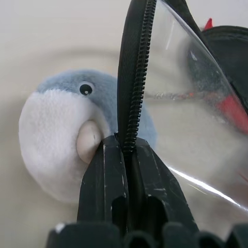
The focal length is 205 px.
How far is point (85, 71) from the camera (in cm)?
11.2
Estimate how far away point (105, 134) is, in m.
0.096
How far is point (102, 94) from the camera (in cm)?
10.4
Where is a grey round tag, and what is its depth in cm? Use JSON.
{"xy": [62, 148], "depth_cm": 9.3}
